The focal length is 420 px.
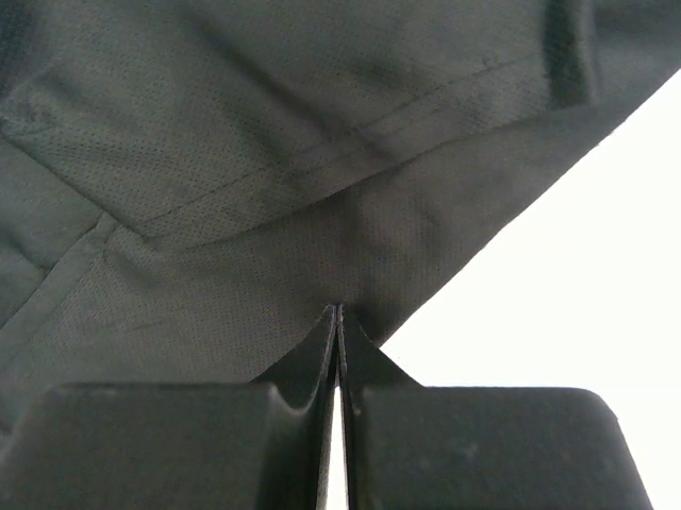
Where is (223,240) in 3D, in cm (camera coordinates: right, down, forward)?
(-3.9, -0.6, 14.1)

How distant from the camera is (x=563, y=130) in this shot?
0.134m

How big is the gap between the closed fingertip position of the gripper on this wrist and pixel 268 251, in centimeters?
3.3

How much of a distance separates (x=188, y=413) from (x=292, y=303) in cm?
11.8

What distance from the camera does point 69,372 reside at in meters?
0.157

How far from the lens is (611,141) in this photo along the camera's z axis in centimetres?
13.6

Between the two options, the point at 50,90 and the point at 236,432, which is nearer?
the point at 236,432

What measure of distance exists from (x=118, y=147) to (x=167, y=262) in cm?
4.1

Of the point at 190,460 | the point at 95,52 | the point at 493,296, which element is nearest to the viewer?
the point at 190,460

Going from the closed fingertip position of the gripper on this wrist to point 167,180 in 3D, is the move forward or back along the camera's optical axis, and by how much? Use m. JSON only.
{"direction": "back", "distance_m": 0.025}

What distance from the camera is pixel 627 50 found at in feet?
0.418

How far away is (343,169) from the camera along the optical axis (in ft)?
0.436

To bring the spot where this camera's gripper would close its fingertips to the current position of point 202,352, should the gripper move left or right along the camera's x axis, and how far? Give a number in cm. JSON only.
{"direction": "left", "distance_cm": 5.0}

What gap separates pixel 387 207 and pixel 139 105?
8.0 cm

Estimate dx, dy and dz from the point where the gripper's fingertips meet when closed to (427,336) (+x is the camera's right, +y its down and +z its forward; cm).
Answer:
(3.4, 1.0, 1.1)

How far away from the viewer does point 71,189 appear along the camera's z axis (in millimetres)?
134

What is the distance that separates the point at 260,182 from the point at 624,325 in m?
0.151

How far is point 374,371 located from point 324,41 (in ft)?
0.303

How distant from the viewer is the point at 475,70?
124mm

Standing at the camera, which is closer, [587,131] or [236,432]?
[236,432]

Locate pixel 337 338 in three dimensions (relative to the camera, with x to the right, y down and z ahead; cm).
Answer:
(-0.1, 2.1, 11.4)

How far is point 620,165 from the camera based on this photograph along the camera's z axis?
13.9cm

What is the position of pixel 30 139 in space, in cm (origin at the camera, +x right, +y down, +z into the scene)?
(-8.7, -3.4, 11.5)

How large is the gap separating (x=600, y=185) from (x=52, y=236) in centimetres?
18.8

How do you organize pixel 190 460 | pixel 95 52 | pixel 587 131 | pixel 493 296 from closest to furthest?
pixel 190 460 → pixel 95 52 → pixel 587 131 → pixel 493 296

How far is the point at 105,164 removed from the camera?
0.121 meters

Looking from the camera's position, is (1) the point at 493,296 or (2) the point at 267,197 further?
(1) the point at 493,296
